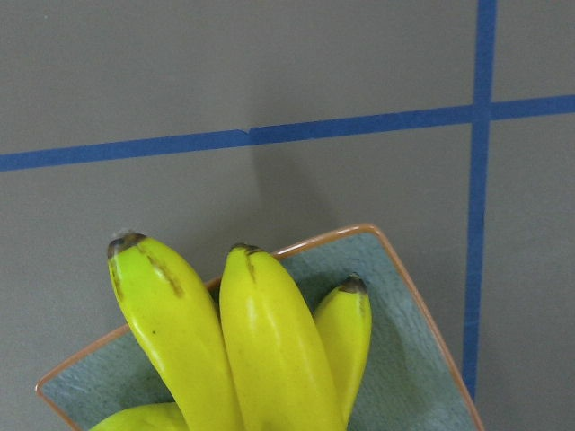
Comparing point (71, 345) and point (31, 39), the smaller distance from the camera belongs to point (31, 39).
Comparing point (206, 46) and point (210, 305), the smaller distance from the camera belongs to point (210, 305).
Comparing point (209, 263) and point (278, 16), the smaller distance from the camera belongs to point (278, 16).
Point (65, 77) lies at roughly twenty-four centimetres from the camera.
As the crow flies, point (71, 345) to point (210, 305) is seventeen centimetres.
A string stretched from point (31, 39) to point (209, 263) would measure seventeen centimetres.
